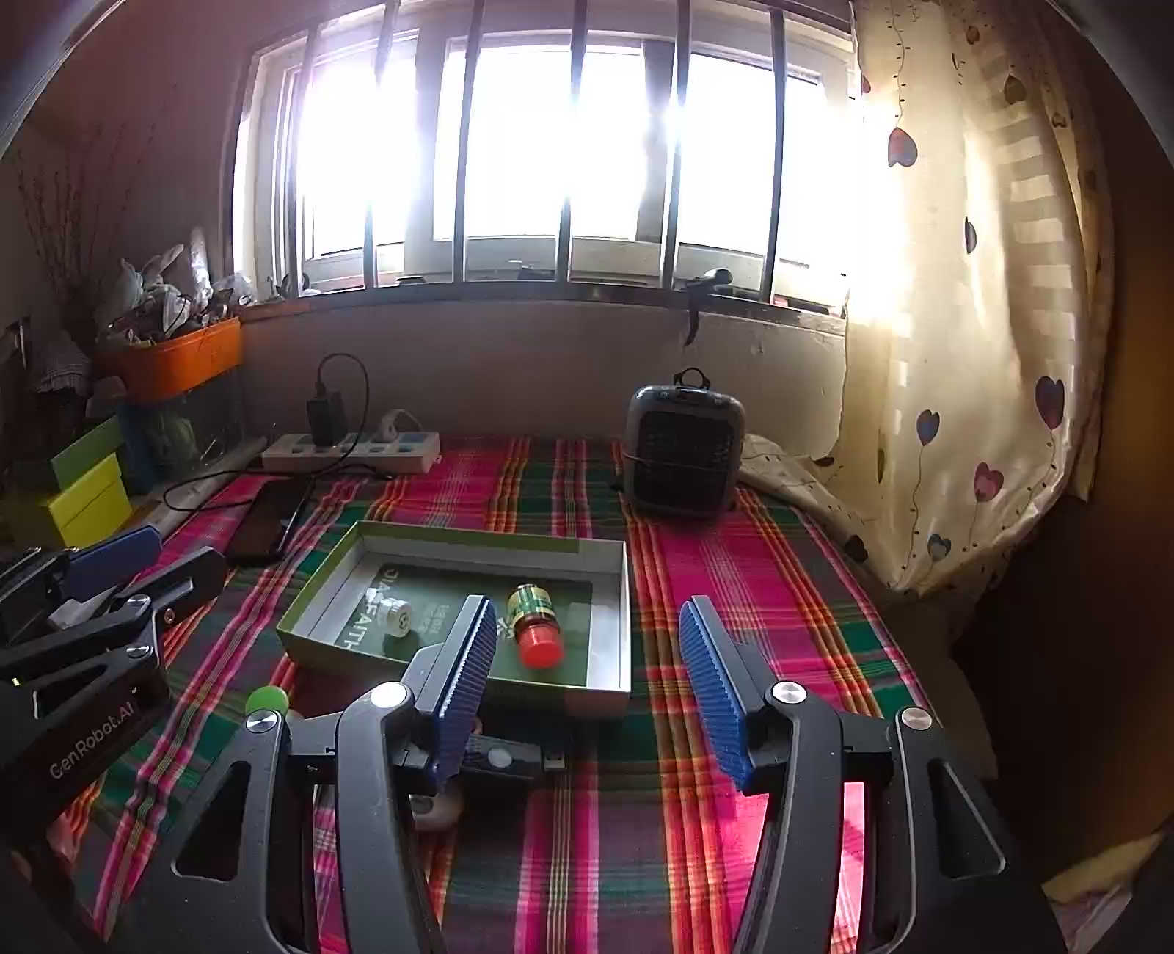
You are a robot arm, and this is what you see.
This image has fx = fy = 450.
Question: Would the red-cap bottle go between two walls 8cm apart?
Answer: yes

